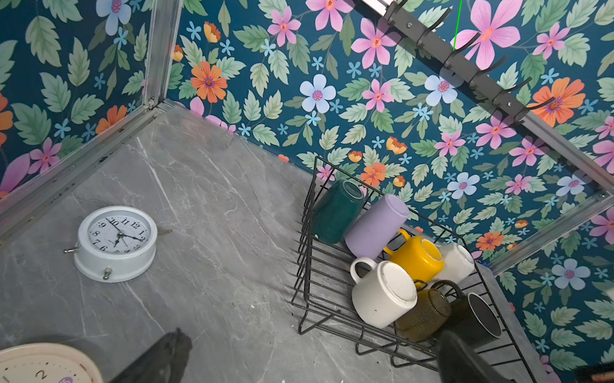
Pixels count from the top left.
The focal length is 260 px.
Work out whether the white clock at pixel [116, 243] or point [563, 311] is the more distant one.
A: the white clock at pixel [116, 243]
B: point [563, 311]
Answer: B: point [563, 311]
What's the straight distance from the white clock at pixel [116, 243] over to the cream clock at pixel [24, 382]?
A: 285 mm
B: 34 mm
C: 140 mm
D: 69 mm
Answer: C: 140 mm
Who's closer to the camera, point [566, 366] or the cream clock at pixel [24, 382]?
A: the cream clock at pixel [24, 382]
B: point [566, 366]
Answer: A: the cream clock at pixel [24, 382]
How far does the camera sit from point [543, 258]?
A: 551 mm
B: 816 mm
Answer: B: 816 mm
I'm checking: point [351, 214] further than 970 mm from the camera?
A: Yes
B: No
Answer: B: No
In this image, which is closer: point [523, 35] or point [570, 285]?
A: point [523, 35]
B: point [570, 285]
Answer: A: point [523, 35]
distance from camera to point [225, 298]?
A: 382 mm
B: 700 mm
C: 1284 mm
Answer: A: 382 mm
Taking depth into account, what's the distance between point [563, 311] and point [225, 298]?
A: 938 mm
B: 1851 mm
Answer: A: 938 mm
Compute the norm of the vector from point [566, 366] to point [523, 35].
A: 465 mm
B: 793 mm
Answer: B: 793 mm
